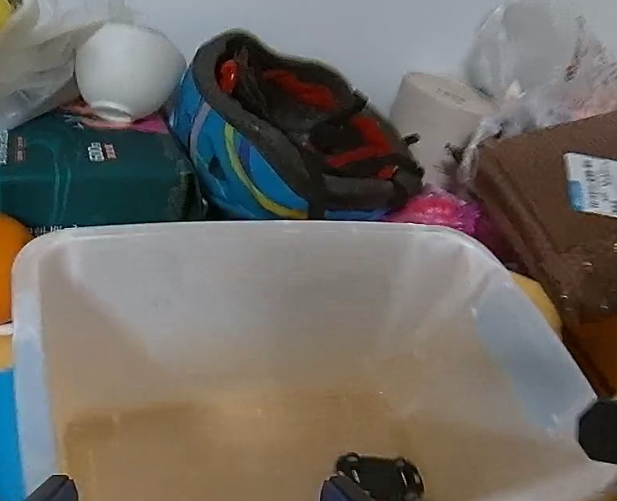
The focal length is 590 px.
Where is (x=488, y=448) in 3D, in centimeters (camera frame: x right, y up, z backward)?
(11.4, -11.6, -33.6)

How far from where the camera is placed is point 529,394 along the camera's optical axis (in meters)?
0.31

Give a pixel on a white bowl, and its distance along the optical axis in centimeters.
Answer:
[130, 70], 46.1 centimeters

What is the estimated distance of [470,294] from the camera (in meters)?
0.36

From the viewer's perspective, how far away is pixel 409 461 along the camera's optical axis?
0.37m

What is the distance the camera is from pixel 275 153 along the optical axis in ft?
1.54

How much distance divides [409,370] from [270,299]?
13.0 centimetres

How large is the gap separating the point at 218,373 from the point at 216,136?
21.0cm

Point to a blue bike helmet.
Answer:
(295, 134)

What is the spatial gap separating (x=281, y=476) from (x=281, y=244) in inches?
5.77

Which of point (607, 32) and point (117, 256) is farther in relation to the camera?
point (607, 32)

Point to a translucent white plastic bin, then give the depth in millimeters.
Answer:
(41, 363), 199 millimeters

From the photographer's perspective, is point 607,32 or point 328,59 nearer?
point 328,59

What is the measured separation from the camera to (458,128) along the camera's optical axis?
0.61m

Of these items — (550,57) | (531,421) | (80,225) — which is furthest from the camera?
(550,57)

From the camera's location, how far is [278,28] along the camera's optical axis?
0.59 meters

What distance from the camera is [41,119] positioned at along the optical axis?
47.4 cm

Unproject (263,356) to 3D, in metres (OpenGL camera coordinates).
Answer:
(-0.028, -0.066, -0.361)

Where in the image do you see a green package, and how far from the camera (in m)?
(33,181), 0.399 m

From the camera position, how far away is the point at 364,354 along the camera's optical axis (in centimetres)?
39.8

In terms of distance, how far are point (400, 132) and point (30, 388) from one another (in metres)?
0.55
